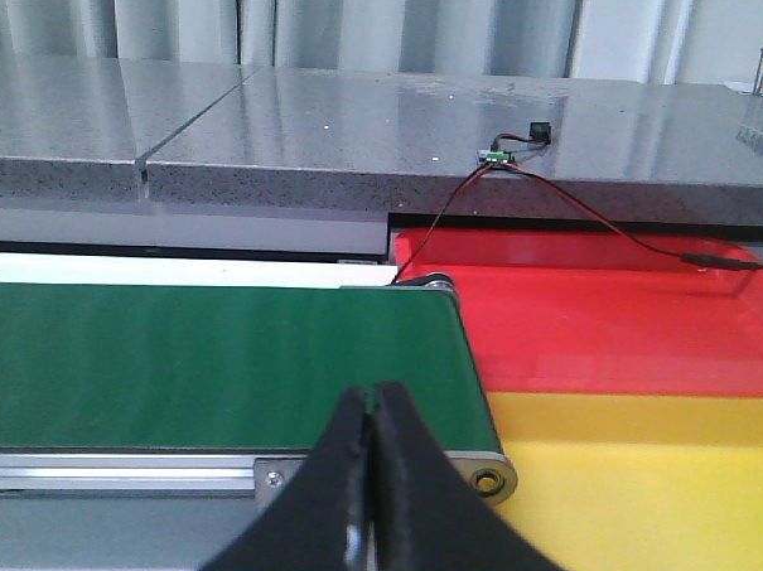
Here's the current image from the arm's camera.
Starting at the middle of the photo, does the path to the red tray at 569,310 head away from or towards the left border? Answer in JSON.
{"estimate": "away from"}
Sweeping sideways from the photo's centre, which direction gets you to the edge without ever passing the red tray at 569,310, right or left? Answer in JSON.
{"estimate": "left"}
